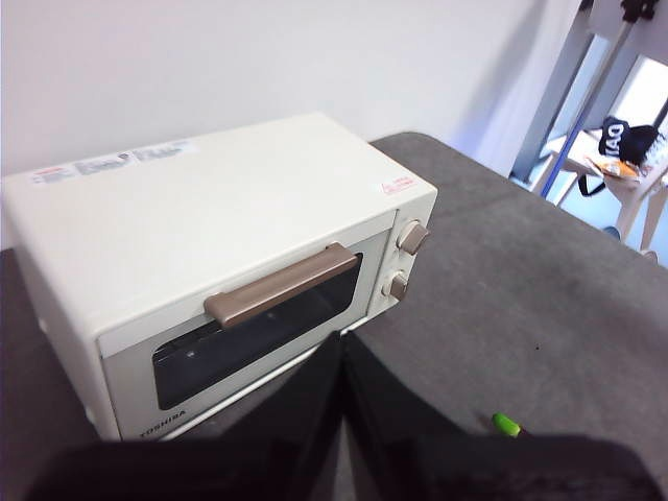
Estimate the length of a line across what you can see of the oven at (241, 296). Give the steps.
Real span ≈ 27.6 cm
Edges: (208, 135), (261, 387)
Apparent span = √((261 − 208)² + (387 − 135)²) = 258 px
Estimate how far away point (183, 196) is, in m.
0.43
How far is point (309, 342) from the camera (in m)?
0.53
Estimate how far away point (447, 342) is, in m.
0.61
